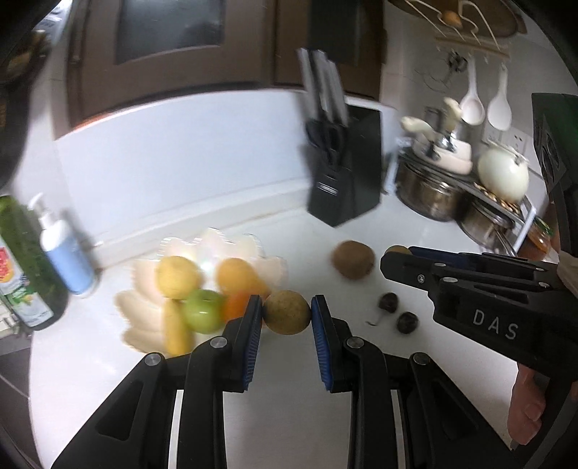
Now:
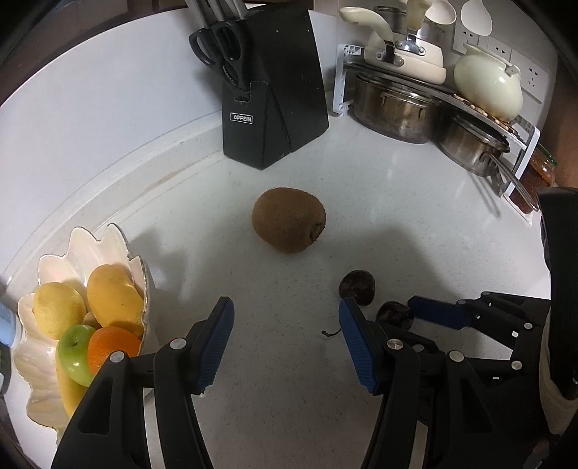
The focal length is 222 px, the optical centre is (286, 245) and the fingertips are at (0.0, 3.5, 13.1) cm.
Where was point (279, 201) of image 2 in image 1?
[350, 247]
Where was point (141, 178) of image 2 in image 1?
[245, 210]
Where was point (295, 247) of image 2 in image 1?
[356, 275]
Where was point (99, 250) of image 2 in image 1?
[223, 248]
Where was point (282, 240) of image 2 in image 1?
[349, 270]
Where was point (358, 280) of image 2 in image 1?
[390, 297]
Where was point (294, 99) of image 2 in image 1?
[363, 183]
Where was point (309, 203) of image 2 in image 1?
[367, 251]
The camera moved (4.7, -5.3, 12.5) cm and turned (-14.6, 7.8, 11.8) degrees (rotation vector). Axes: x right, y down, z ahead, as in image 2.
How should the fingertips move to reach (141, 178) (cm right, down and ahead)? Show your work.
Match in image 1: (245, 210)
Lens distortion: too large to triangulate
Depth by eye ≈ 25.0 cm
Right of the camera ≈ -20.1 cm
Down from the camera ≈ -9.3 cm
From the fingertips = (right, down, depth) - fingertips = (-20.1, -9.3, 25.0) - (0.0, 3.5, 13.1) = (-20.1, -12.8, 11.9) cm
Between the fingers? no
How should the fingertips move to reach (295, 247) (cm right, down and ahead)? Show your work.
Match in image 1: (356, 275)
Lens distortion: small
Corrected for the turn = (356, 275) rotated by (14.6, -7.8, -11.8) degrees = (323, 207)
Disparity in y = 207 - 247 = -40 px
Pixels from centre = 207 - 245 = -38 px
Depth = (focal length · move down - pixels from centre · move ahead) / disparity = (222 · (-5.3) - (-38) · 12.5) / (-40) = (-1176.6 - (-475)) / (-40) = -701.6 / (-40) = 17.5 cm
Right of the camera = (x - centre x) · depth / focal length = (295 - 286) · 17.5 / 222 = 0.7 cm
Down from the camera = (y - centre y) · depth / focal length = (247 - 245) · 17.5 / 222 = 0.2 cm
From the fingertips = (right, down, depth) - fingertips = (0.7, 0.2, 17.5) - (0.0, 3.5, 13.1) = (0.7, -3.3, 4.4) cm
Between the fingers? no
